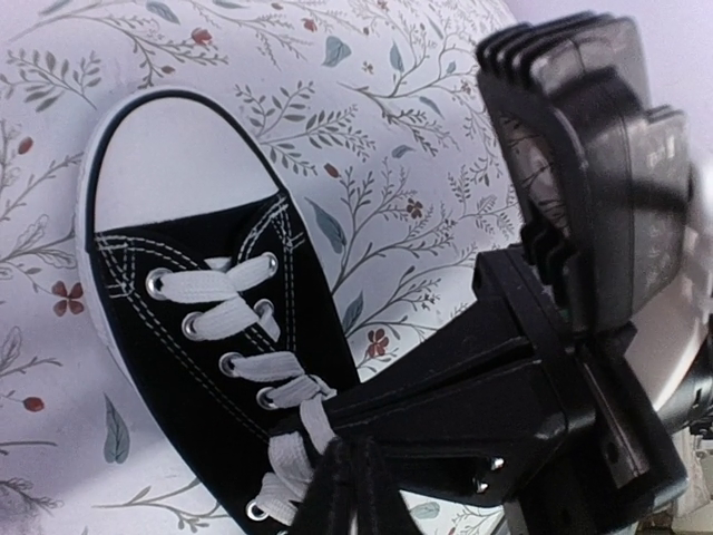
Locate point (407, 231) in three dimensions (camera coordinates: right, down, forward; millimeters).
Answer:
(32, -18, 225)

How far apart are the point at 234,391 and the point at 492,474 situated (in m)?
0.083

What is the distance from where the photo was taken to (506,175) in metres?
0.322

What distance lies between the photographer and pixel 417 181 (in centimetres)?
24.0

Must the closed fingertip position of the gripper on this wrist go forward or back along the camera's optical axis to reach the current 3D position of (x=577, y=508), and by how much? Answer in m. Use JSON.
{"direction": "back", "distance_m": 0.018}

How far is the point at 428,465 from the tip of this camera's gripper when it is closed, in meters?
0.029

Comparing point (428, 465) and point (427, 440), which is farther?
point (428, 465)

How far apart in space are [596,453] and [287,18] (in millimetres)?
259

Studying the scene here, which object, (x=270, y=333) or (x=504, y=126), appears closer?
(x=504, y=126)

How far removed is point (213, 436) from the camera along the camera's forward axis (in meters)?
0.109

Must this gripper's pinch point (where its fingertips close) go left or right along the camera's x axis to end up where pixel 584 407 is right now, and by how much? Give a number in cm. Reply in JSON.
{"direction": "right", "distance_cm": 5.5}

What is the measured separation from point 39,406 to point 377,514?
0.123 m

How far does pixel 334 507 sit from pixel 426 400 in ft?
0.128

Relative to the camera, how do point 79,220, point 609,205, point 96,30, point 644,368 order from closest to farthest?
point 609,205, point 644,368, point 79,220, point 96,30

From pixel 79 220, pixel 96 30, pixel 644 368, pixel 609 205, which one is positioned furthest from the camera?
pixel 96 30

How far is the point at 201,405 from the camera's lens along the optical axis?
0.109m

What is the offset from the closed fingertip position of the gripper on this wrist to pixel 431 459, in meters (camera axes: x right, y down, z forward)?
(0.024, 0.010, 0.013)

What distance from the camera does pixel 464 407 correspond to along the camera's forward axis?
86 millimetres

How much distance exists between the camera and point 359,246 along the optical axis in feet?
0.657

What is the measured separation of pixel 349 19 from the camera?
23.4 cm

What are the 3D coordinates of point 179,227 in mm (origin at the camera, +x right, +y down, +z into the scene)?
(-53, -10, 108)

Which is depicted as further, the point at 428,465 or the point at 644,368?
the point at 428,465

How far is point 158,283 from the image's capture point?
4.01 inches

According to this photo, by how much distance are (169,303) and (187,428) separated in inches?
1.61

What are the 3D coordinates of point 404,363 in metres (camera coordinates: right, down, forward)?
(0.014, 0.029, 0.104)

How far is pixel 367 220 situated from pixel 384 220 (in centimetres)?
1.3

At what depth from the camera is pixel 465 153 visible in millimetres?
285
